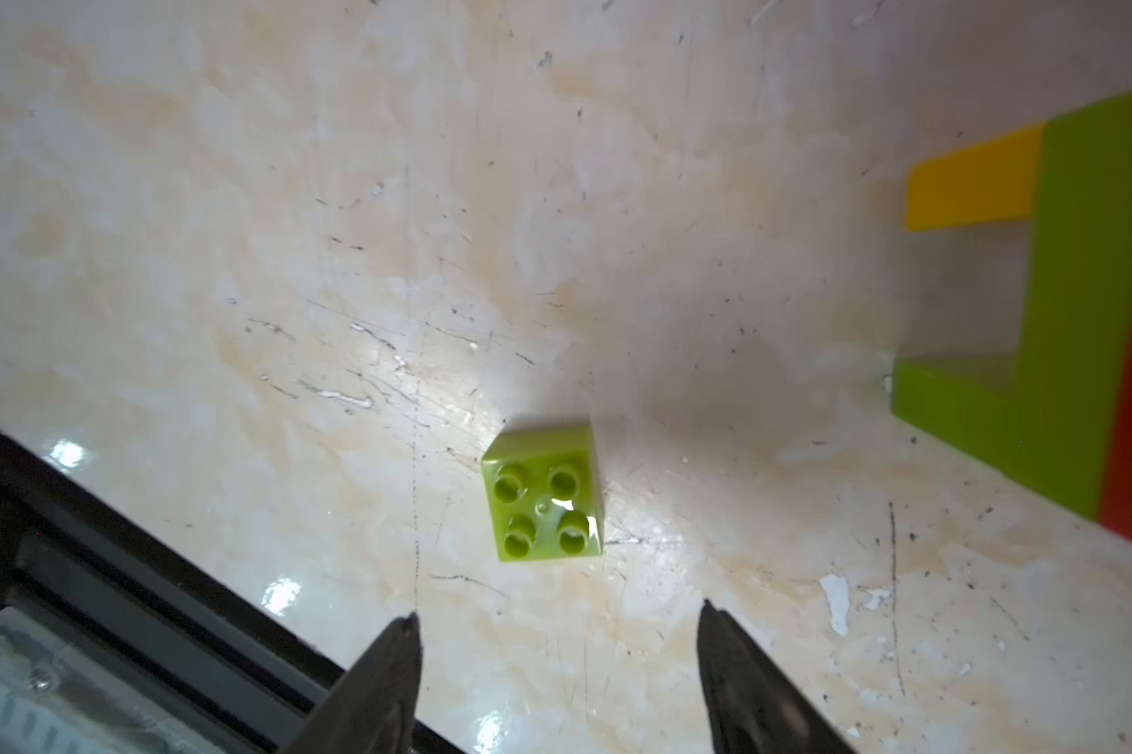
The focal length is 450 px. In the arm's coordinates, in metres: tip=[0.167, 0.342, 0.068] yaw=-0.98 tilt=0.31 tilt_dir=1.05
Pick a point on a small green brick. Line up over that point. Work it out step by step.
Small green brick: at (535, 464)
Going straight down, the gripper lands at: (576, 554)
Gap right in the picture ≈ -0.012 m
Gap up in the picture ≈ 0.024 m
Picture right, in the arm's axes = (cos(yaw), sin(yaw)) = (cos(-0.98), sin(-0.98)) = (0.557, -0.830)
Picture up, in the arm's axes = (-sin(yaw), cos(yaw)) = (0.830, 0.557)
Move = gap right × picture right + gap up × picture up = -0.012 × (0.557, -0.830) + 0.024 × (0.830, 0.557) = (0.013, 0.023) m
New position = tip + move = (0.167, 0.342) + (0.013, 0.023) = (0.180, 0.365) m
Distance to move = √(0.013² + 0.023²) = 0.026 m
Lined up before moving (within 0.02 m)? 0.026 ≥ 0.02, so no
